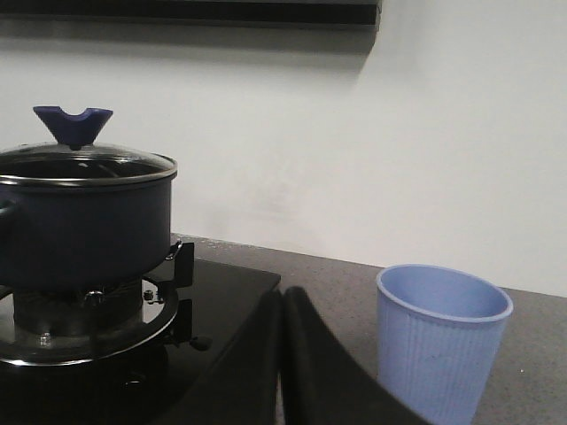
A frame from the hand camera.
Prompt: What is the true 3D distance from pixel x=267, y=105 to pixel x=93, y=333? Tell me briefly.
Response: 0.366 m

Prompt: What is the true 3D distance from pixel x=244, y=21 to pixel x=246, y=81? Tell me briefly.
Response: 0.092 m

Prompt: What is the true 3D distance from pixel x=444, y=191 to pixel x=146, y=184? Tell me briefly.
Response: 0.385 m

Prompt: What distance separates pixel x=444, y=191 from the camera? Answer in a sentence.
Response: Its depth is about 0.564 m.

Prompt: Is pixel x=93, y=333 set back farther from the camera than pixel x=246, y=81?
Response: no

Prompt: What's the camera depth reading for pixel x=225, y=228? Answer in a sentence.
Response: Its depth is about 0.651 m.

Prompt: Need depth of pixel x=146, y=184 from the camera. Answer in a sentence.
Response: Its depth is about 0.340 m.

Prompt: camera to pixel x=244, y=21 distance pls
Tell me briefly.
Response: 0.520 m or so.

